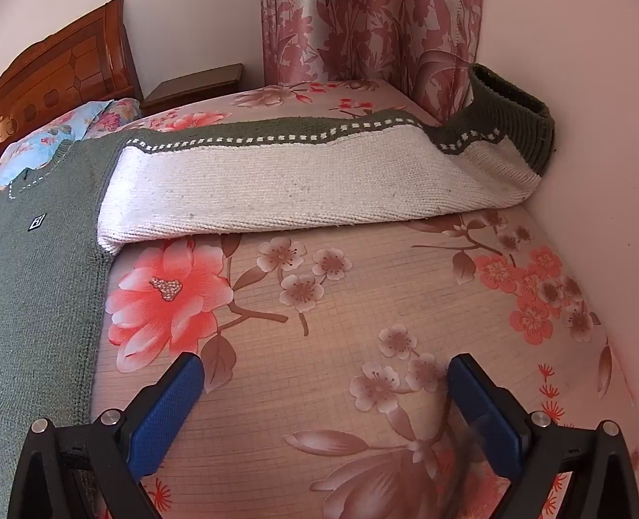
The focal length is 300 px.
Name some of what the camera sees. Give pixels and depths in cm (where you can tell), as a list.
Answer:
- pink wall (620, 220)
- green cuff (514, 115): 13.9 cm

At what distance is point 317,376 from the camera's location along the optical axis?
4.28 inches

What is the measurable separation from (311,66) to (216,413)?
37.1 centimetres

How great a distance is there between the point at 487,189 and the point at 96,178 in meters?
0.285

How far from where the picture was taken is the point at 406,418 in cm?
9.6

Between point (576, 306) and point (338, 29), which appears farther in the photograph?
point (338, 29)

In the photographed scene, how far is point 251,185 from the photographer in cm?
17.0

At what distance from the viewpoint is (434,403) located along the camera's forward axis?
0.099 metres

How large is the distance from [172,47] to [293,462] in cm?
170.0

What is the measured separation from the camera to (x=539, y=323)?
117mm

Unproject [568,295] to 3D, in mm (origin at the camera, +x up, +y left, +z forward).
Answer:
(-20, -145, 126)

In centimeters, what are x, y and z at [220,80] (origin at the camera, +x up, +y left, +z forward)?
(78.7, 43.7, 107.2)

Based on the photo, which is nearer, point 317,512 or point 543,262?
point 317,512

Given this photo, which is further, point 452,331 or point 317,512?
point 452,331

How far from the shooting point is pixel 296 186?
6.62 inches

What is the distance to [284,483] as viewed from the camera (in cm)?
8.1

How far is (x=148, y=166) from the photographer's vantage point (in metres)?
0.188

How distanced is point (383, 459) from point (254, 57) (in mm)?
1631
